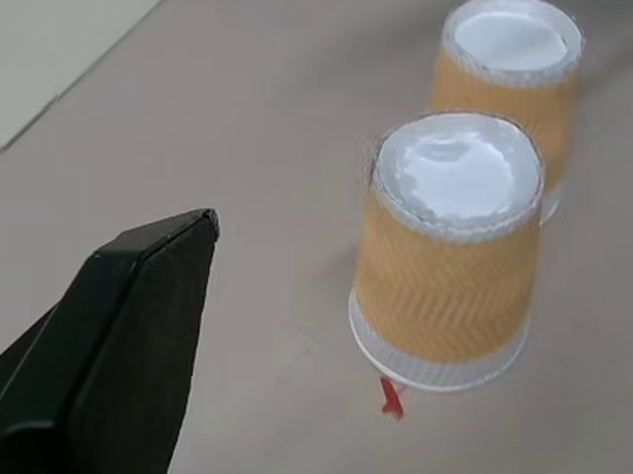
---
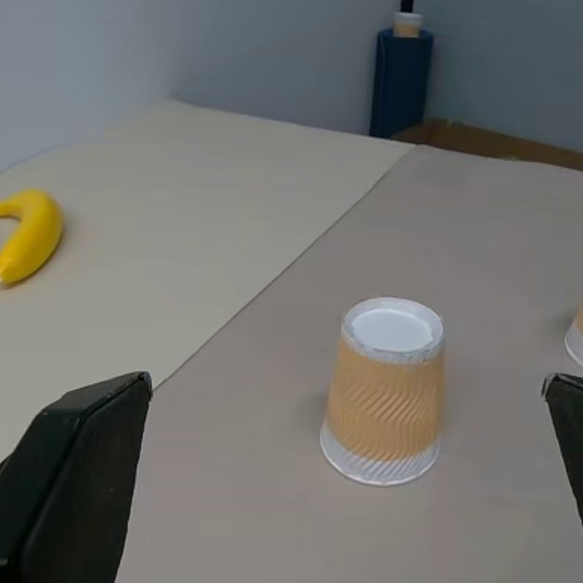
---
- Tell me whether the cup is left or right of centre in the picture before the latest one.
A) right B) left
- A)
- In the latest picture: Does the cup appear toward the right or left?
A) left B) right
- B)
